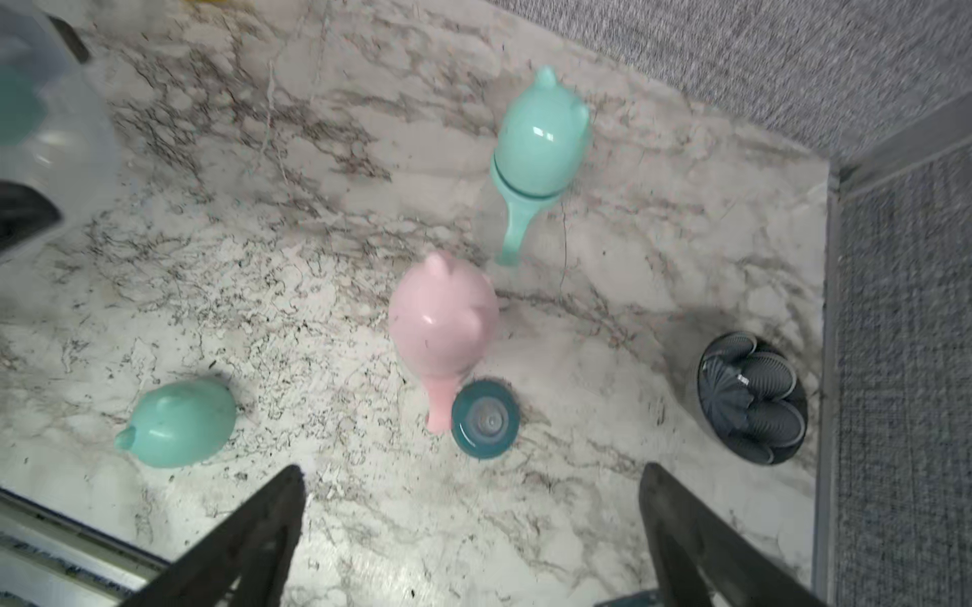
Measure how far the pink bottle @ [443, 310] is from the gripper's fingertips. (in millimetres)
93
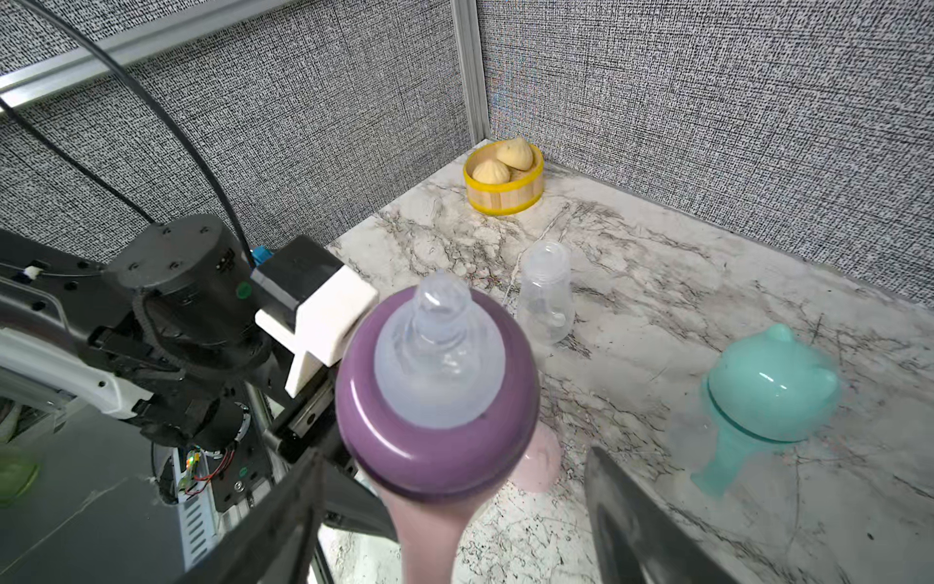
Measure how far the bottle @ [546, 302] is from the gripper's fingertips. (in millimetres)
325
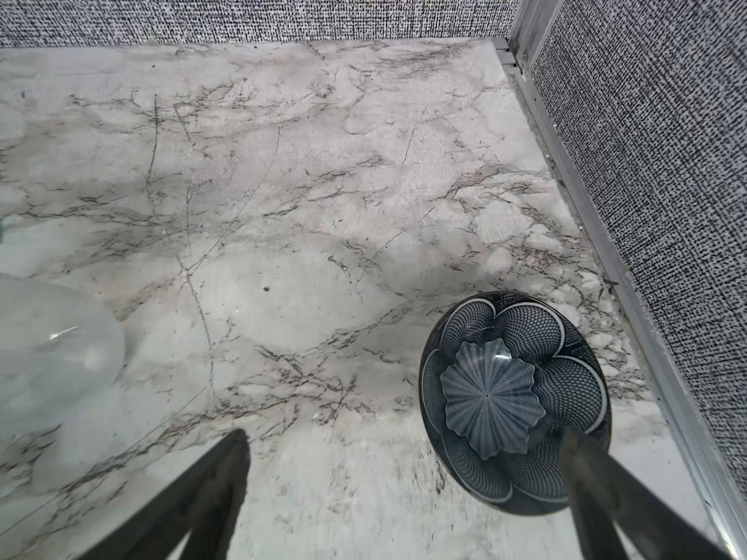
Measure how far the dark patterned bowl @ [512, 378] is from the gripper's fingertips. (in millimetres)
151
